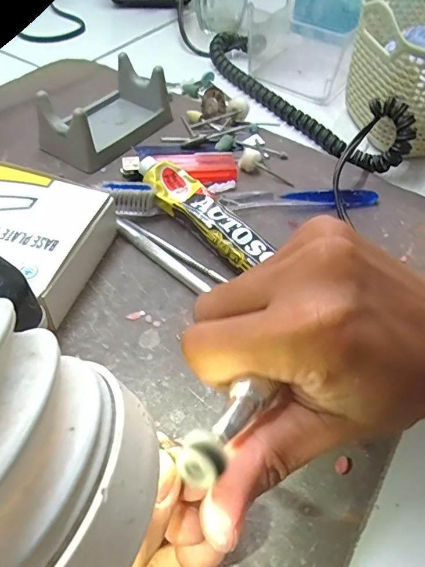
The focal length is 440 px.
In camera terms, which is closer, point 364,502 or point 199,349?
point 199,349

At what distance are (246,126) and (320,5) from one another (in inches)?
6.97

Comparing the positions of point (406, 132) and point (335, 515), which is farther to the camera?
point (406, 132)

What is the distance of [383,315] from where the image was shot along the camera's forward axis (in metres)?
0.14

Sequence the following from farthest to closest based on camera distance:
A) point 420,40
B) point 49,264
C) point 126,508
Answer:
1. point 420,40
2. point 49,264
3. point 126,508

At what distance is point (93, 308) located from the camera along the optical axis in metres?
0.24

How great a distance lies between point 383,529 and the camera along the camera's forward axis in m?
0.18

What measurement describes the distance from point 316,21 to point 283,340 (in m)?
0.41

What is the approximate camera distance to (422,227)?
0.30 meters

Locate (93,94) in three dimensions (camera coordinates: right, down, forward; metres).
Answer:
(-0.105, -0.166, 0.389)

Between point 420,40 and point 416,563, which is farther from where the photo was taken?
point 420,40

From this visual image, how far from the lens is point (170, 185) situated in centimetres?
28.0

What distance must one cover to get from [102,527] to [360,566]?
0.462 feet

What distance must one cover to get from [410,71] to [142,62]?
33.4cm

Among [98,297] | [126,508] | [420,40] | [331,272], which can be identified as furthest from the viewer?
[420,40]

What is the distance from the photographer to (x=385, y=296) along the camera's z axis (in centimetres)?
15.0

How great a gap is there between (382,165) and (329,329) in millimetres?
235

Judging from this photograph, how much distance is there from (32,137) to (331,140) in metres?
0.23

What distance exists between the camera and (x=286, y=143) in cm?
35.0

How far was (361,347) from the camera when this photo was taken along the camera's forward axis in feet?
0.45

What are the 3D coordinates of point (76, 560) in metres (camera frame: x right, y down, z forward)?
(-0.022, 0.045, 0.073)

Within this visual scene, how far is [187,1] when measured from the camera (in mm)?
509

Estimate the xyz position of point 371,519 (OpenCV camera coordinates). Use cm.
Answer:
(6.6, 9.8, 18.4)
